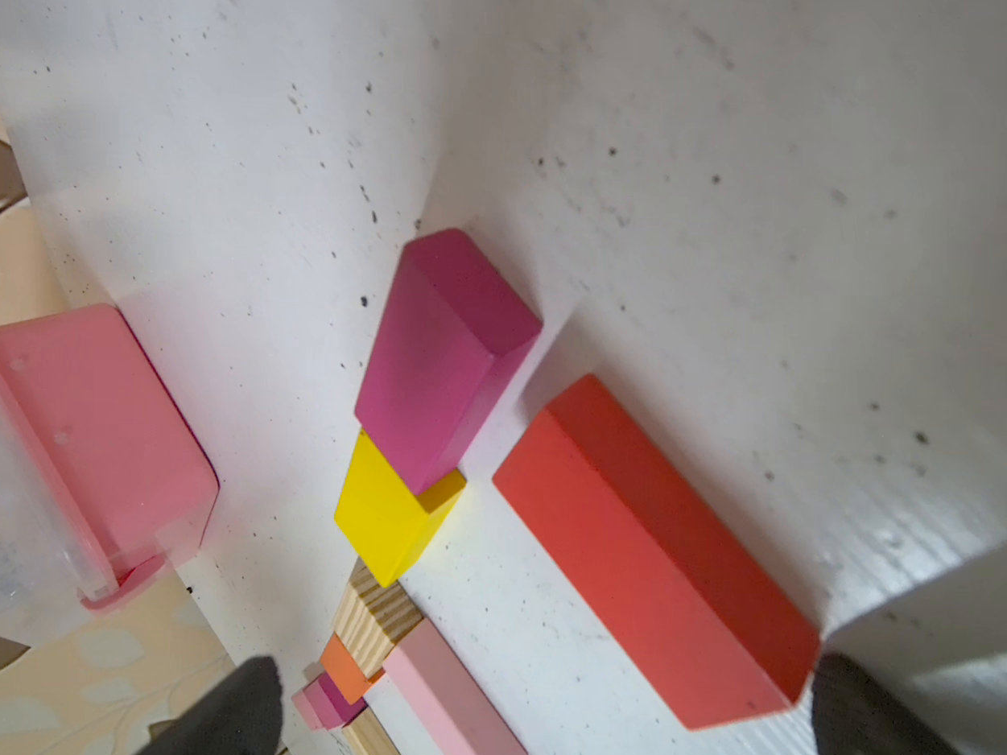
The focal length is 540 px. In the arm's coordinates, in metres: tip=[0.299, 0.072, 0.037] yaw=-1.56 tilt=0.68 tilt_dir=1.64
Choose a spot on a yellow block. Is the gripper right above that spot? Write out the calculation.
Yellow block: at (388, 521)
Going straight down, the gripper lands at: (603, 619)
Gap right in the image ≈ -0.075 m
Gap up in the image ≈ -0.019 m, after correcting for the viewing angle (in raw pixels, the point is above the landing spot)
Image right, in the arm's axes = (cos(yaw), sin(yaw)) = (cos(-1.56), sin(-1.56)) = (0.011, -1.000)
Image up, in the arm's axes = (-sin(yaw), cos(yaw)) = (1.000, 0.011)
Move = gap right * image right + gap up * image up = -0.075 * (0.011, -1.000) + (-0.019) * (1.000, 0.011) = (-0.020, 0.075) m
New position = tip + move = (0.299, 0.072) + (-0.020, 0.075) = (0.279, 0.147) m
Length of the move = sqrt((-0.020)^2 + 0.075^2) = 0.078 m
Lined up (within 0.02 m)? 0.078 >= 0.02, so no
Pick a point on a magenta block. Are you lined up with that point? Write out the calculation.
Magenta block: at (458, 333)
Going straight down, the gripper lands at: (603, 619)
Gap right in the image ≈ -0.035 m
Gap up in the image ≈ 0.048 m
Image right, in the arm's axes = (cos(yaw), sin(yaw)) = (cos(-1.56), sin(-1.56)) = (0.011, -1.000)
Image up, in the arm's axes = (-sin(yaw), cos(yaw)) = (1.000, 0.011)
Move = gap right * image right + gap up * image up = -0.035 * (0.011, -1.000) + 0.048 * (1.000, 0.011) = (0.048, 0.036) m
New position = tip + move = (0.299, 0.072) + (0.048, 0.036) = (0.347, 0.108) m
Length of the move = sqrt(0.048^2 + 0.036^2) = 0.060 m
Lined up (within 0.02 m)? 0.060 >= 0.02, so no
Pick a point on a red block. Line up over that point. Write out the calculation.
Red block: at (720, 641)
Going straight down, the gripper lands at: (603, 619)
Gap right in the image ≈ 0.022 m
Gap up in the image ≈ 0.012 m, after correcting for the viewing angle (in raw pixels, the point is below the landing spot)
Image right, in the arm's axes = (cos(yaw), sin(yaw)) = (cos(-1.56), sin(-1.56)) = (0.011, -1.000)
Image up, in the arm's axes = (-sin(yaw), cos(yaw)) = (1.000, 0.011)
Move = gap right * image right + gap up * image up = 0.022 * (0.011, -1.000) + 0.012 * (1.000, 0.011) = (0.012, -0.022) m
New position = tip + move = (0.299, 0.072) + (0.012, -0.022) = (0.311, 0.050) m
Length of the move = sqrt(0.012^2 + (-0.022)^2) = 0.025 m
Already lined up (within 0.02 m)? 0.025 >= 0.02, so no
